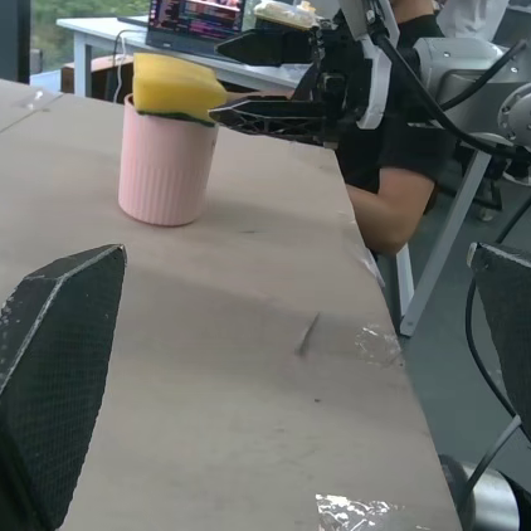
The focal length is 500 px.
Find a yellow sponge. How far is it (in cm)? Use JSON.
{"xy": [171, 87], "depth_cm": 34.7}
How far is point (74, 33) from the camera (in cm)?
147.0
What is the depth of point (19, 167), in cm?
45.5
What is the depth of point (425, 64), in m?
0.347
